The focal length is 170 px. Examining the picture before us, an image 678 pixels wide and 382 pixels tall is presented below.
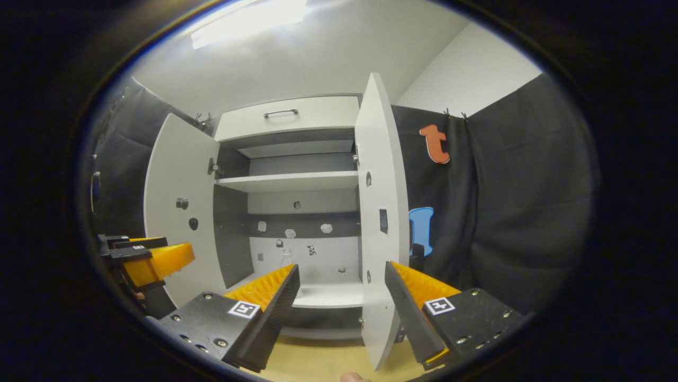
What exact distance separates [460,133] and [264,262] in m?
1.44

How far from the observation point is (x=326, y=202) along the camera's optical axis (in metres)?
0.72

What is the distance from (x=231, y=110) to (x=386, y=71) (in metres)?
2.52

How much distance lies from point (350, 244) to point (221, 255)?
51.4 cm

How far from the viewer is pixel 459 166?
0.81 metres

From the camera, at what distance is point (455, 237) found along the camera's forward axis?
2.452ft

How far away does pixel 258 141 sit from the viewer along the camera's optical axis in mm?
542

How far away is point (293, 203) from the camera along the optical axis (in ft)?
2.32

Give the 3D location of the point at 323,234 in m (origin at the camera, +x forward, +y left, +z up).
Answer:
(0.693, 0.067, -0.189)

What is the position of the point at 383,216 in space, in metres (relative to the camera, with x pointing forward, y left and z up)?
(0.242, -0.065, -0.036)

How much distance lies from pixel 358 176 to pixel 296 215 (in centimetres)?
37.1

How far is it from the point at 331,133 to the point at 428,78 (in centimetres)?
239.7

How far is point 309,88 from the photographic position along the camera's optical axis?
2.04m

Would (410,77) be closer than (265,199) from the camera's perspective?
No

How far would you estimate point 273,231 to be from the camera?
681mm

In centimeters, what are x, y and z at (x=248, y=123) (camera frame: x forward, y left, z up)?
(49.6, 32.7, 28.9)

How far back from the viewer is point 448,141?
0.87 meters

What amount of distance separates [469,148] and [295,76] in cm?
214.8

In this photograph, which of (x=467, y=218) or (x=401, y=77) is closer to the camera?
(x=467, y=218)

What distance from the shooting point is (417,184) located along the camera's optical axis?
0.81 m

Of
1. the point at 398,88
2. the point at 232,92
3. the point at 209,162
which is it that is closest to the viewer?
the point at 209,162

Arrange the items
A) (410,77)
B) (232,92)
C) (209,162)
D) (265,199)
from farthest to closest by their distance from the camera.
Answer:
1. (410,77)
2. (232,92)
3. (265,199)
4. (209,162)

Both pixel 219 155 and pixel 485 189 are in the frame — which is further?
pixel 485 189
